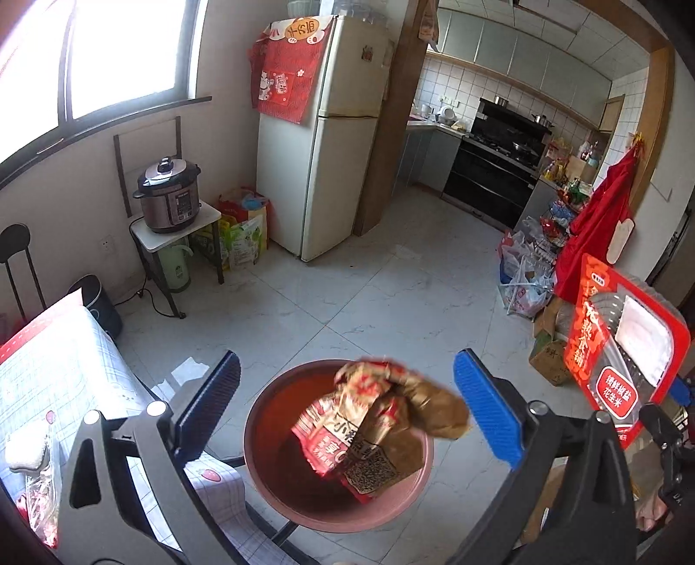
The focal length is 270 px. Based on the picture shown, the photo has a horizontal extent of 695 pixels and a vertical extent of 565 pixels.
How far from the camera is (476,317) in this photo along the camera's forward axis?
1537 mm

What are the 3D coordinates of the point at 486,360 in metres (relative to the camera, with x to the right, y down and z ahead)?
(0.770, 0.458, 1.300)

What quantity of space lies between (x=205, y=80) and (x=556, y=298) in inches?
95.14

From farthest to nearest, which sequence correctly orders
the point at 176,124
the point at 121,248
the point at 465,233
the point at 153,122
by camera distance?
the point at 465,233
the point at 121,248
the point at 176,124
the point at 153,122

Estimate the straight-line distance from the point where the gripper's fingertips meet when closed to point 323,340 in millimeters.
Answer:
1144

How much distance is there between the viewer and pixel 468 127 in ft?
8.617

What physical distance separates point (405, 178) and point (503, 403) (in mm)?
2910

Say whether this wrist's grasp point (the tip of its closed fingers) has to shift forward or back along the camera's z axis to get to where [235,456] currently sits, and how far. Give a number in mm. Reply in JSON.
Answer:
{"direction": "forward", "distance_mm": 633}

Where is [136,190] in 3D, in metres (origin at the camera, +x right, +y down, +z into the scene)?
(-1.043, -0.435, 0.955)

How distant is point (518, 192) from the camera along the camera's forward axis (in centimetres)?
226.4

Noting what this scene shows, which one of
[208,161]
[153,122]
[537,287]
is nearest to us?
[153,122]

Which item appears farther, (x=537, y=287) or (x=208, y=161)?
(x=537, y=287)

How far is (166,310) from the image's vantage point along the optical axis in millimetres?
1137

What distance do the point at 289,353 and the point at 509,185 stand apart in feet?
8.513

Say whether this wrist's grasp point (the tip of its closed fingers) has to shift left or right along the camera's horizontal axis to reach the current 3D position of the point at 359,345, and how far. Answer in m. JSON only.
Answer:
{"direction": "right", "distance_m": 0.057}

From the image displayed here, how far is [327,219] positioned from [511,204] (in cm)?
208.9

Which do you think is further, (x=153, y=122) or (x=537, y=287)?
(x=537, y=287)

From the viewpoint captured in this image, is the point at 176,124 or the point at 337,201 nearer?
the point at 176,124

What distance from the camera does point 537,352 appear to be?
1292 millimetres

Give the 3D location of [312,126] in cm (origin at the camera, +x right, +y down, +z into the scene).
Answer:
(-16.2, -69.4, 107.4)

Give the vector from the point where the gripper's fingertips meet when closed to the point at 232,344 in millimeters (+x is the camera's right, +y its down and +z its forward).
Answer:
(-527, 265, 987)

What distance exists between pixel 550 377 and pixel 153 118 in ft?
8.535

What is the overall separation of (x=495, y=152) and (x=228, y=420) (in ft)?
9.884

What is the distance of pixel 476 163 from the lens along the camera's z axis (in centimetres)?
239.1

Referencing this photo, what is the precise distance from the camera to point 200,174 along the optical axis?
1263 mm

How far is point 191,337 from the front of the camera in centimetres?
108.6

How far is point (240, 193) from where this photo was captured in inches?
60.20
